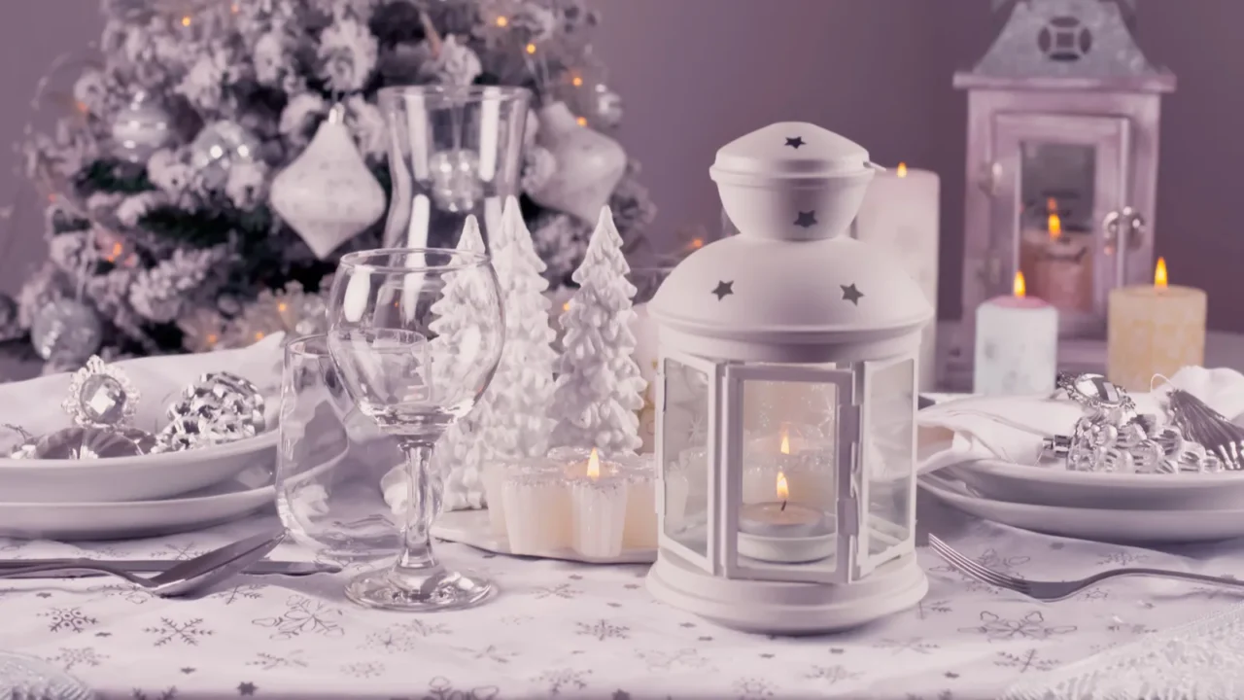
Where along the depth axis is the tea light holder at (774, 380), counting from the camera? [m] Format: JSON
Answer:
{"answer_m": 1.005}
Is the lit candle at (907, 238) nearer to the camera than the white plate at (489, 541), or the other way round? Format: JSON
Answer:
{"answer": "white plate"}
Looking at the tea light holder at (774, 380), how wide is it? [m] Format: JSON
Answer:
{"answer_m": 0.106}
